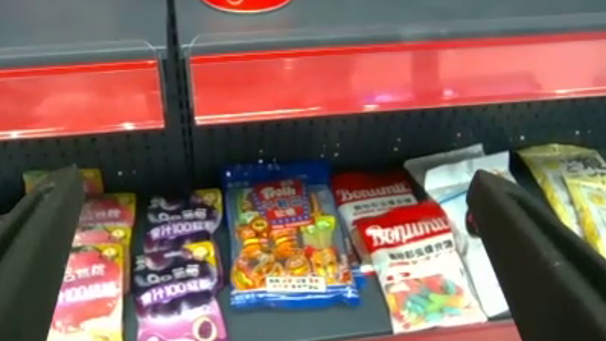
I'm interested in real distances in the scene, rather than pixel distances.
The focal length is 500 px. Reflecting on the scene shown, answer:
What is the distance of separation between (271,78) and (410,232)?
0.445m

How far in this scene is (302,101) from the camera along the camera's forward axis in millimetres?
295

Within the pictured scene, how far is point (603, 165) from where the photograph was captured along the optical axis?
0.858 m

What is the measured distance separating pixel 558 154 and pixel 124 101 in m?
0.796

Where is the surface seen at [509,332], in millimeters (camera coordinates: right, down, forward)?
(267, 213, 657)

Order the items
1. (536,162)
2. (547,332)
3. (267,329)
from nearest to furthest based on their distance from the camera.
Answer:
1. (547,332)
2. (267,329)
3. (536,162)

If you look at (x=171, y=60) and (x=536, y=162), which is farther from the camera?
(x=536, y=162)

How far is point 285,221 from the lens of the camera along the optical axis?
2.226 feet

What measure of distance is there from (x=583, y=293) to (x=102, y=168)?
70.6 centimetres

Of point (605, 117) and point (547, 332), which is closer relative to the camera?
point (547, 332)

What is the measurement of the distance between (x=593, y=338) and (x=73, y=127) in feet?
0.866

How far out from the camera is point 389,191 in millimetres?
762

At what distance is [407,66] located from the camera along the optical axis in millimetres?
301

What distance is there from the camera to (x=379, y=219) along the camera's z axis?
694 mm

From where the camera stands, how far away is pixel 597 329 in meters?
0.083

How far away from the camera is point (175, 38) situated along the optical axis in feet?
0.985

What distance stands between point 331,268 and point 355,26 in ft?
1.298

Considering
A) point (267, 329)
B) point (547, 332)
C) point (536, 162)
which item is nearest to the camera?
point (547, 332)

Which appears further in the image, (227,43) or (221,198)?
(221,198)

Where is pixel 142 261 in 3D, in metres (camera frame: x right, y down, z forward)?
(-0.215, 0.123, 0.637)

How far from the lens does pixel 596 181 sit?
0.818 m

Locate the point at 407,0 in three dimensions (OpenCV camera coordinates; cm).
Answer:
(6.5, -10.7, 33.0)

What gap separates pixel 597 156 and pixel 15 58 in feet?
2.931
